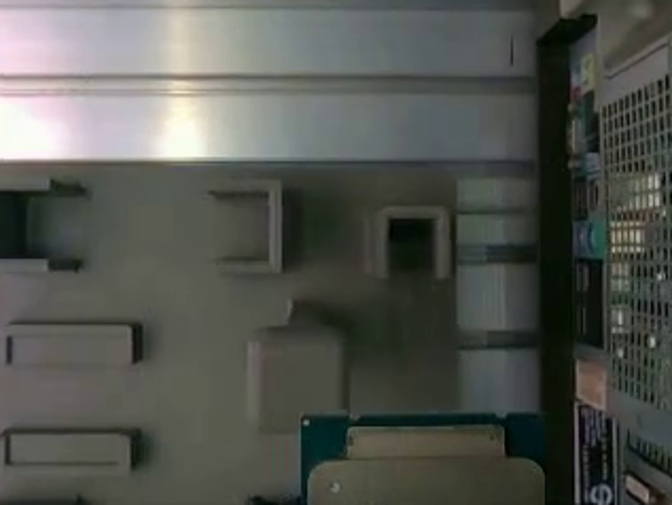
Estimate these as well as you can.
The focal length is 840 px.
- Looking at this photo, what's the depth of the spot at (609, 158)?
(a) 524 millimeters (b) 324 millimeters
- (b)
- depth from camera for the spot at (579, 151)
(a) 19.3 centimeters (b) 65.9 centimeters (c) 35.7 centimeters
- (c)
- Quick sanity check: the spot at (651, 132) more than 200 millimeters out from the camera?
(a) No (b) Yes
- (b)
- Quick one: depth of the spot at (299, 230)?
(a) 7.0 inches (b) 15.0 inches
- (b)
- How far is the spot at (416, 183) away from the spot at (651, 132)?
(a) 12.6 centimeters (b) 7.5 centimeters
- (a)
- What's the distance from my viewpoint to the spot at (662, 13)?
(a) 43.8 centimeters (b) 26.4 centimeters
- (b)
